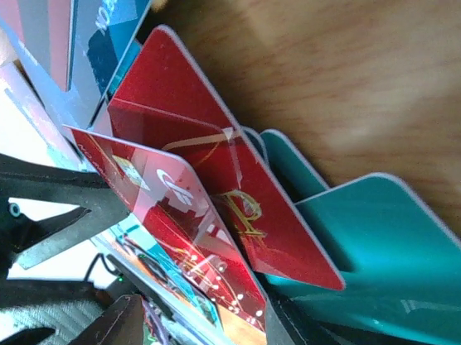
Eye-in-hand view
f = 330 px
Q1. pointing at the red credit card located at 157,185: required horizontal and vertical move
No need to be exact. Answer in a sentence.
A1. Correction is 12 millimetres left and 39 millimetres up.

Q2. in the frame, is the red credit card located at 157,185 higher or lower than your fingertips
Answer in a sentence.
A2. The red credit card located at 157,185 is higher in the frame.

